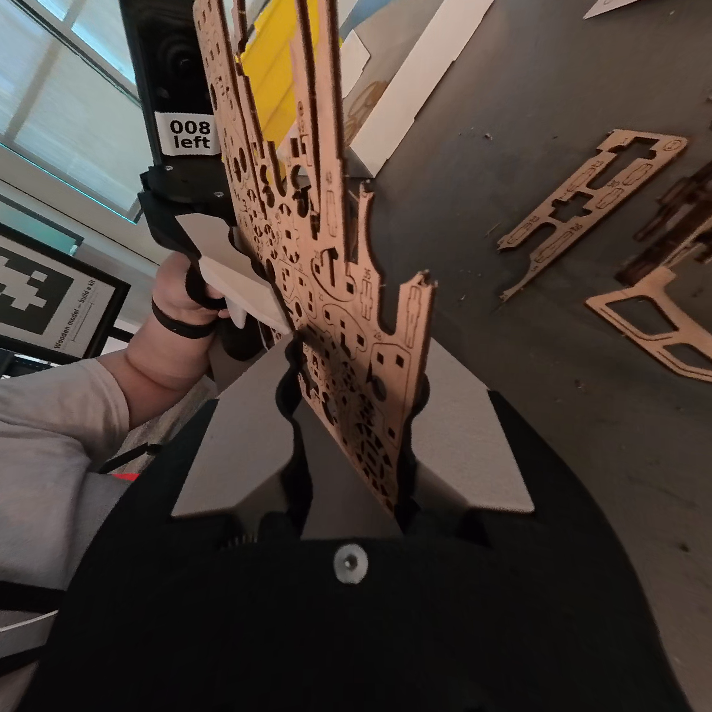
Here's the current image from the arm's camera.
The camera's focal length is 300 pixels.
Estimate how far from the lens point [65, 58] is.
About 178.1cm from the camera.

